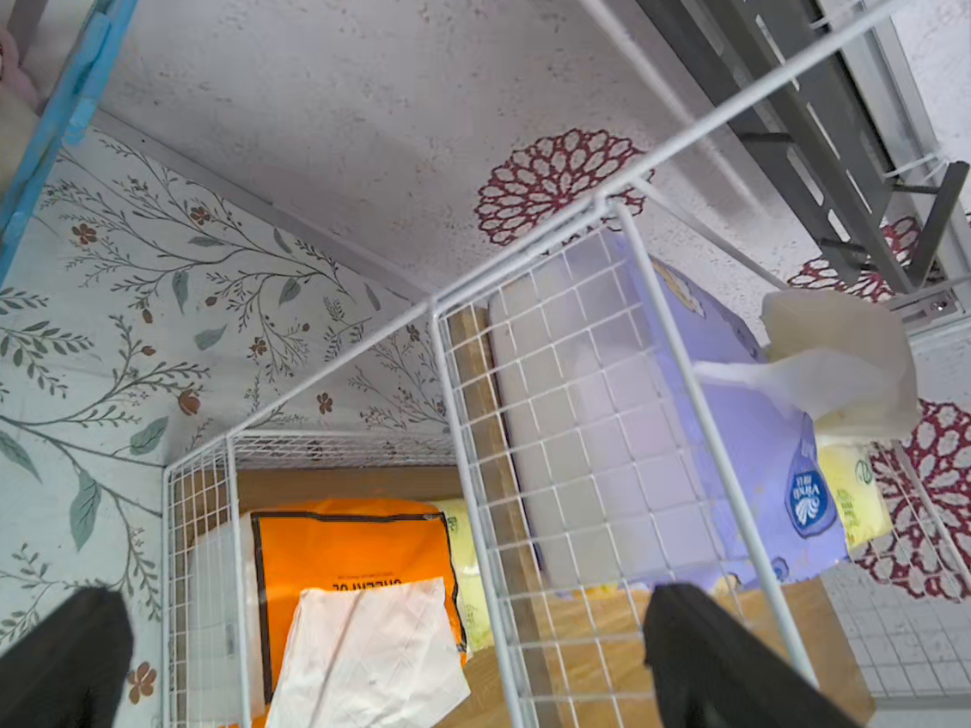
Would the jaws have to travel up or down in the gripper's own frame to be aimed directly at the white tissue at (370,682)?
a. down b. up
a
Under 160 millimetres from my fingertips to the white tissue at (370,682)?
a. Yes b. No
b
